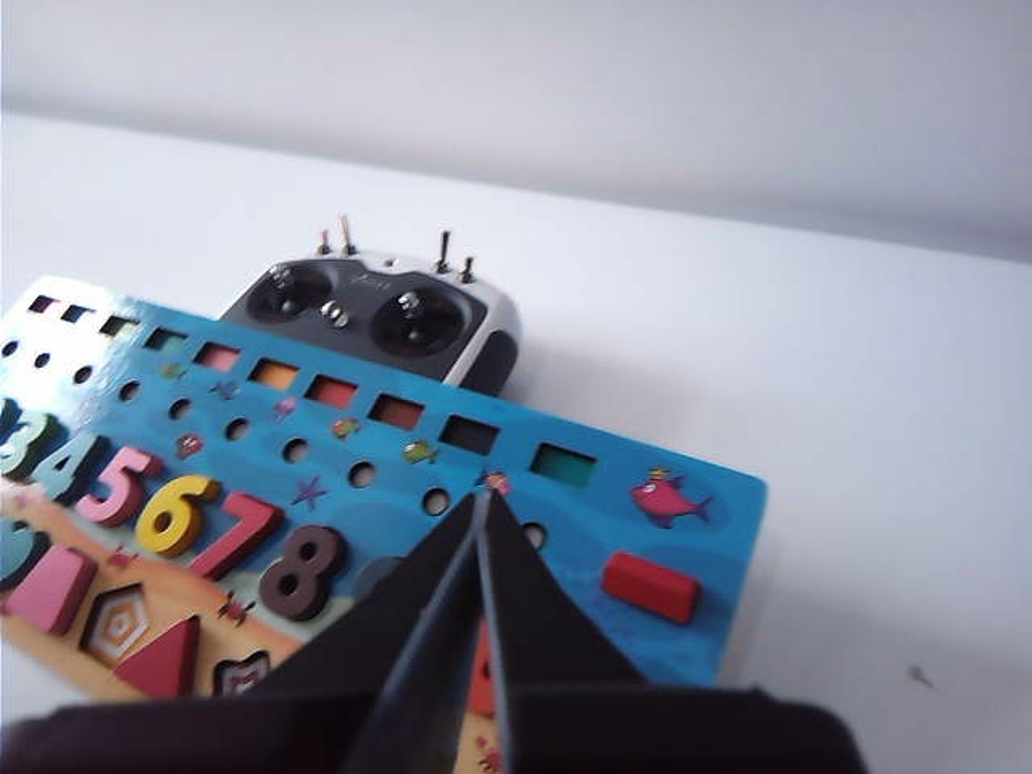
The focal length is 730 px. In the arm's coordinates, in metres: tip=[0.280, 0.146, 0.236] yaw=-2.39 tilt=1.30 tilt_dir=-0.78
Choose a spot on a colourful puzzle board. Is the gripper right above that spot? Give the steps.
Colourful puzzle board: pixel (357, 447)
Where the gripper would land: below the image
Error right in the image ≈ -0.080 m
Error up in the image ≈ 0.143 m
Image right, in the arm's axes = (cos(yaw), sin(yaw)) = (cos(-2.39), sin(-2.39)) = (-0.731, -0.683)
Image up, in the arm's axes = (-sin(yaw), cos(yaw)) = (0.683, -0.731)
Move = error right × image right + error up × image up = -0.080 × (-0.731, -0.683) + 0.143 × (0.683, -0.731) = (0.156, -0.050) m
New position = tip + move = (0.280, 0.146) + (0.156, -0.050) = (0.436, 0.096) m
Length of the move = √(0.156² + (-0.050)²) = 0.164 m
Lined up (within 0.02 m)? 0.164 ≥ 0.02, so no
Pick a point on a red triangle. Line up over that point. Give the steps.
Red triangle: pixel (158, 668)
Where the gripper would land: below the image
Error right in the image ≈ -0.153 m
Error up in the image ≈ 0.061 m
Image right, in the arm's axes = (cos(yaw), sin(yaw)) = (cos(-2.39), sin(-2.39)) = (-0.731, -0.683)
Image up, in the arm's axes = (-sin(yaw), cos(yaw)) = (0.683, -0.731)
Move = error right × image right + error up × image up = -0.153 × (-0.731, -0.683) + 0.061 × (0.683, -0.731) = (0.154, 0.060) m
New position = tip + move = (0.280, 0.146) + (0.154, 0.060) = (0.434, 0.206) m
Length of the move = √(0.154² + 0.060²) = 0.165 m
Lined up before the move (within 0.02 m)? 0.165 ≥ 0.02, so no
